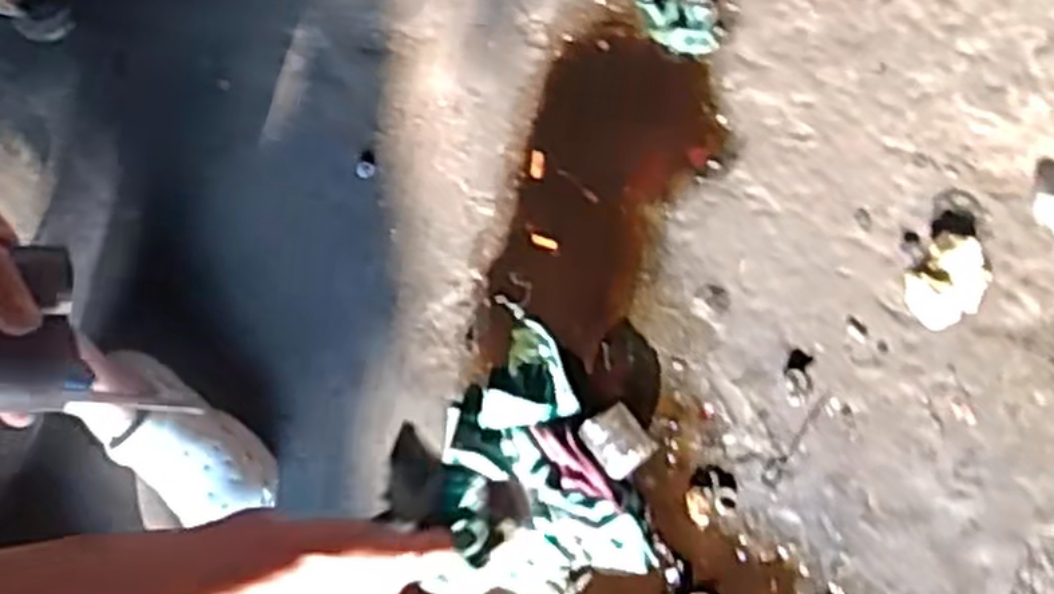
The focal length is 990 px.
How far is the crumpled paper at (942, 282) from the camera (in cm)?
120.5
